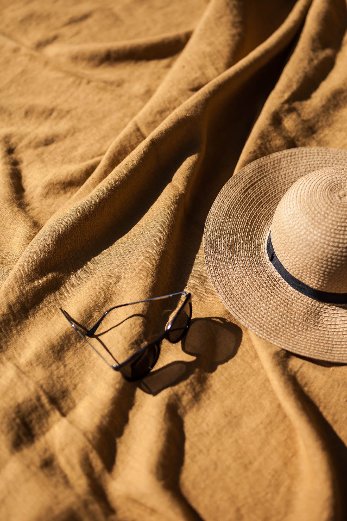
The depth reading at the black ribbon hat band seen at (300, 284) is 61 cm.
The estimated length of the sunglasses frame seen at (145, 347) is 13 cm.
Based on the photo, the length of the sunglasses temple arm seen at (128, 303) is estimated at 14 cm.
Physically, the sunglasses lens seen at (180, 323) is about 6 cm in length.
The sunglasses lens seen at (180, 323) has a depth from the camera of 63 cm.
